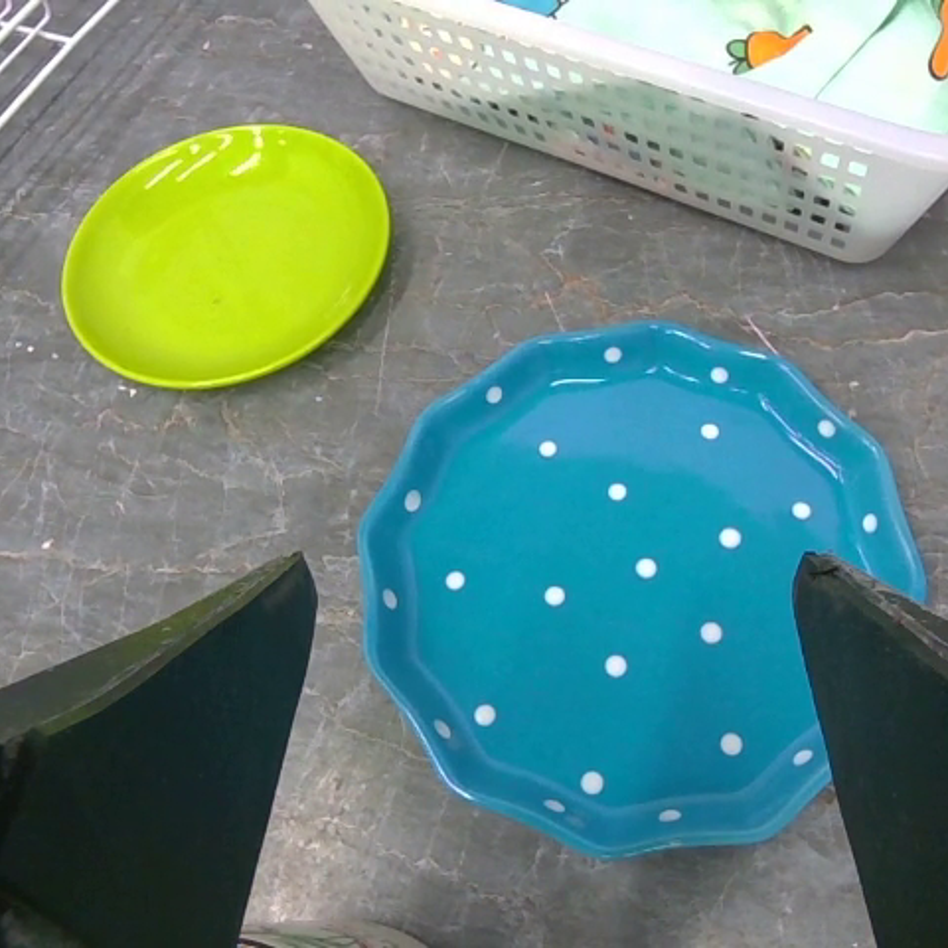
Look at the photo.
Input: Trimming one side off the image so that the blue dotted scalloped plate at (619, 484) stays in, which side goes, the right or left?
Output: left
Input: To group a napkin with the blue dotted scalloped plate at (619, 484), which side of the photo, left or right, should it be placed on?
Output: right
Input: In which direction, left or right, would the lime-green plate at (224, 261) travel across the frame if it were taken away from the middle?
Output: left
